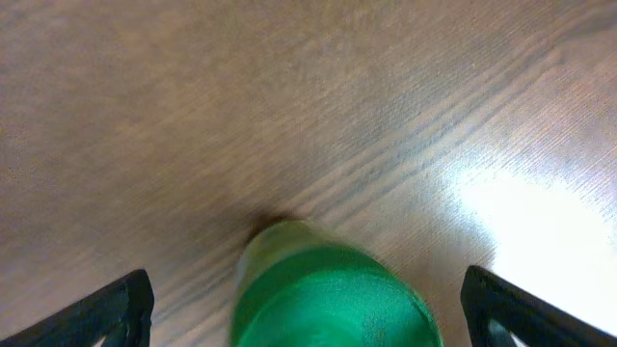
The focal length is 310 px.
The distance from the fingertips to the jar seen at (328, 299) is 0.009 m.
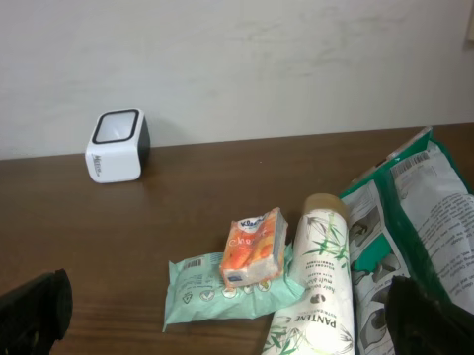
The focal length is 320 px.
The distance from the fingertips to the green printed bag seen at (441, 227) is 0.195 m.
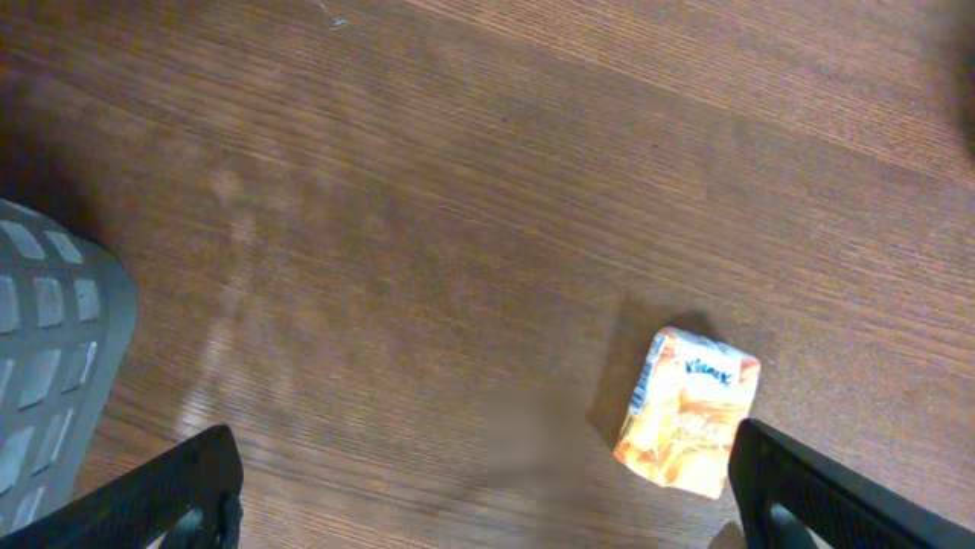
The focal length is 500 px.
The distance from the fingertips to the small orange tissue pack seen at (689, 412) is 0.188 m.
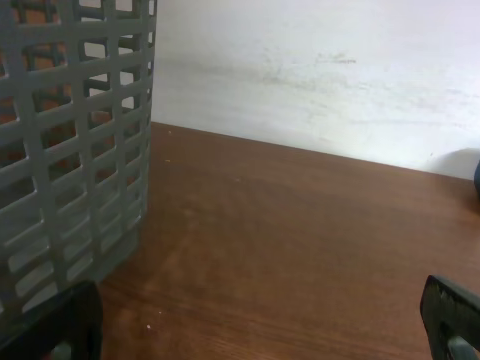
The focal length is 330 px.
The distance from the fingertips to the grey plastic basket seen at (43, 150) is 0.162 m.
